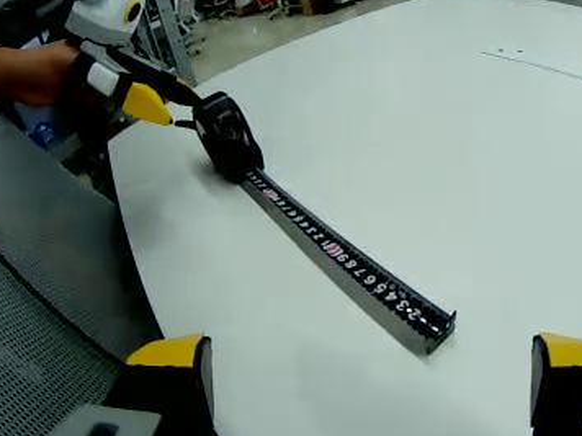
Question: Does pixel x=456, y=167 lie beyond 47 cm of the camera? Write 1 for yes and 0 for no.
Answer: 0

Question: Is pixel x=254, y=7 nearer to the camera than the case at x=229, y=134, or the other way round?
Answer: The case at x=229, y=134

